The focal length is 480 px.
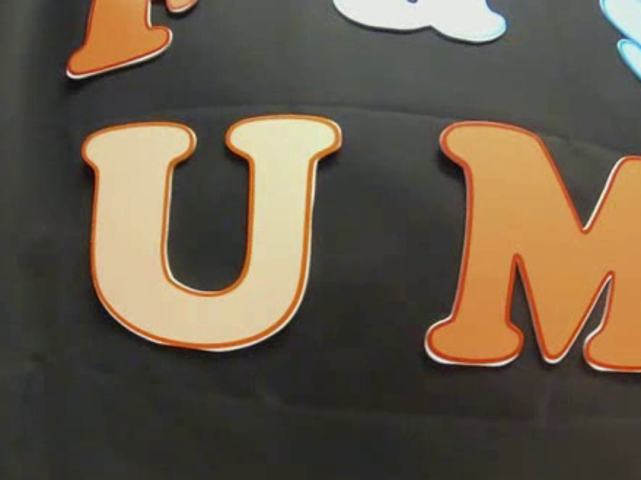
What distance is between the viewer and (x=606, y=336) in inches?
18.82

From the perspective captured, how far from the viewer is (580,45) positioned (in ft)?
1.721

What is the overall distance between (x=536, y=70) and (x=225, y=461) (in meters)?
0.693

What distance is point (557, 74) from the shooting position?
0.523 m

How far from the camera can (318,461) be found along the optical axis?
498 mm

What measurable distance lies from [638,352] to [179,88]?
68.1cm

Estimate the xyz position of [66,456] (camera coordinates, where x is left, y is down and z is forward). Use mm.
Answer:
(341, 324, 495)

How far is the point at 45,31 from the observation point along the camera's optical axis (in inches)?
22.82

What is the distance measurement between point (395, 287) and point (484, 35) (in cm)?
40.2

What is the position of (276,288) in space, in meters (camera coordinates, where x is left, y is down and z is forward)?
(0.049, 0.061, 0.511)

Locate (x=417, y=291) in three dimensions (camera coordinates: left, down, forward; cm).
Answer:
(-11.0, 6.2, 51.3)

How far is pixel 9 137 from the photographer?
0.539 m

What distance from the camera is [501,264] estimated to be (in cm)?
51.1

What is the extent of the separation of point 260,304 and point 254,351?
2.45 inches

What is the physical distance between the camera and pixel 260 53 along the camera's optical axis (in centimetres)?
55.1

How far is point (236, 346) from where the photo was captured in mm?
506

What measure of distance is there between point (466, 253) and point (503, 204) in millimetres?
82

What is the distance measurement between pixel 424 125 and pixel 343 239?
0.610ft
